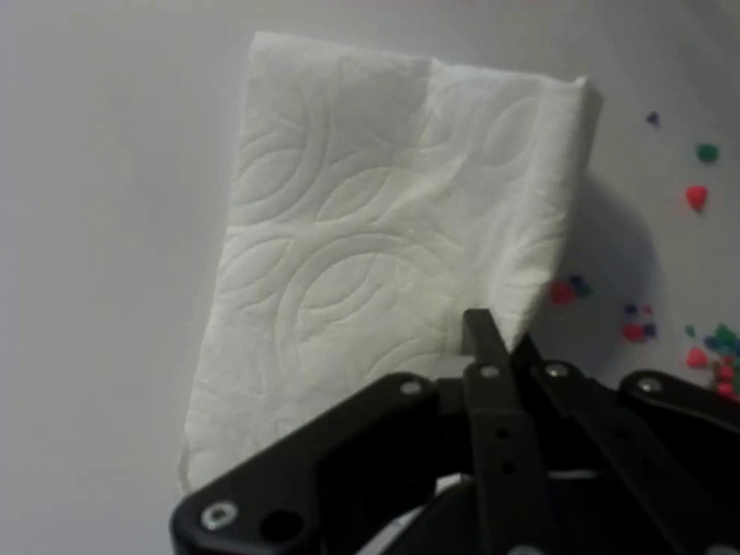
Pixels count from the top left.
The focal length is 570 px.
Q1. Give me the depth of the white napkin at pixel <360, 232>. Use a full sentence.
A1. The estimated depth of the white napkin at pixel <360, 232> from the camera is 16.5 centimeters.

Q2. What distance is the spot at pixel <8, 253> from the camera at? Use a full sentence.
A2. The spot at pixel <8, 253> sits 18.4 centimeters from the camera.

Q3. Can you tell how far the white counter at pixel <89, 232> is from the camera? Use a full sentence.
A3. Measured from the camera, the white counter at pixel <89, 232> is 18.2 centimeters away.

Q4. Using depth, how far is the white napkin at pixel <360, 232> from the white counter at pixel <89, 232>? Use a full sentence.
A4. Taking depth into account, the white napkin at pixel <360, 232> and the white counter at pixel <89, 232> are 8.7 centimeters apart.

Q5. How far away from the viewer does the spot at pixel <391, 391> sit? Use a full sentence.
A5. The spot at pixel <391, 391> has a depth from the camera of 11.8 centimeters.

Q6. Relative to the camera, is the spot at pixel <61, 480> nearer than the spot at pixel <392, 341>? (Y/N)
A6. N

